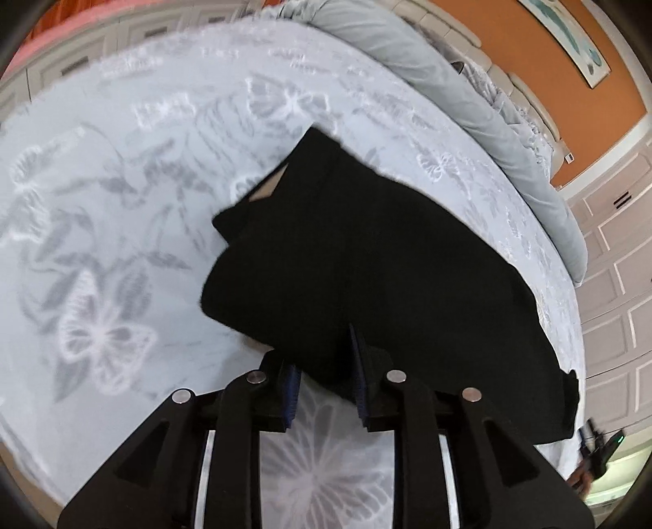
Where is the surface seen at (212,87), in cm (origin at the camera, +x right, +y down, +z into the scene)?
(-13.1, -20.9, 22.0)

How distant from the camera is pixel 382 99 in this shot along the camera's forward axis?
41.5cm

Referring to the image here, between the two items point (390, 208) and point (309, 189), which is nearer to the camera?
point (309, 189)

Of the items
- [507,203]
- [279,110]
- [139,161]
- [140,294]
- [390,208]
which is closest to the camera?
[140,294]

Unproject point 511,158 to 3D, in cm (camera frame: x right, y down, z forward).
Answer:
(67.1, -38.3, 65.5)

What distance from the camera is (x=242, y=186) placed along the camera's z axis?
182mm

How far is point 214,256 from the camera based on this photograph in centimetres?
15.2

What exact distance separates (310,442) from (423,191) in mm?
307

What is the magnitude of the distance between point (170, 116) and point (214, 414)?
250mm

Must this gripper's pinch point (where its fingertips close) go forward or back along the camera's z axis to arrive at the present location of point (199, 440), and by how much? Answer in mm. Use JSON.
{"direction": "back", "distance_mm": 73}

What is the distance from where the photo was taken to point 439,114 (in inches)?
23.58

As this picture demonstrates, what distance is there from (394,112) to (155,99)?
40.8cm

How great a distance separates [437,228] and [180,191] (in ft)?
0.76

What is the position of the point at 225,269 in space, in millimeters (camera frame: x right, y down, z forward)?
(-55, 3, 133)

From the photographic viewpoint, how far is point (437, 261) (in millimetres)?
222

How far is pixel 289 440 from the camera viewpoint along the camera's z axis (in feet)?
0.40

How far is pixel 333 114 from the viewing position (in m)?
0.29

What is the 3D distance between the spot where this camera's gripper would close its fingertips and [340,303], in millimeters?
29

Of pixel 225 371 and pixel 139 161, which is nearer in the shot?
pixel 225 371

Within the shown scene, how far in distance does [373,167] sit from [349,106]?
0.471ft

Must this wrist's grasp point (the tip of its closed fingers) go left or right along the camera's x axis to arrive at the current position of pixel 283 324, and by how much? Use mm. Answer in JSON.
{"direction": "left", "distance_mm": 21}

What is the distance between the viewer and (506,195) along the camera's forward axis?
22.07 inches

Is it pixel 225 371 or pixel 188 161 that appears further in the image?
pixel 188 161

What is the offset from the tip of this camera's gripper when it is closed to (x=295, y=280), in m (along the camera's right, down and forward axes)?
(-0.016, -0.025, 0.014)

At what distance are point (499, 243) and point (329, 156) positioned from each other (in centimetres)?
35.8

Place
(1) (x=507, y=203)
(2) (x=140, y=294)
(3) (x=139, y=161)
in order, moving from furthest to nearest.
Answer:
(1) (x=507, y=203) → (3) (x=139, y=161) → (2) (x=140, y=294)

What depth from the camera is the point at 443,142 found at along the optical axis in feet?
1.52
